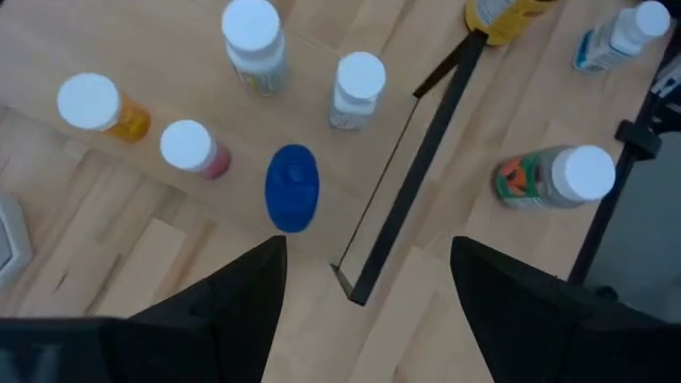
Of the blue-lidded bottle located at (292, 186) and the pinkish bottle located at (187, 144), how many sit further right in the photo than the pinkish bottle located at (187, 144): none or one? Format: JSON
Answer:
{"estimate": "one"}
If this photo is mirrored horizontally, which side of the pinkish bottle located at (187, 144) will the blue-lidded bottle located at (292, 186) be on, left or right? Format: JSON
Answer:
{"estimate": "left"}
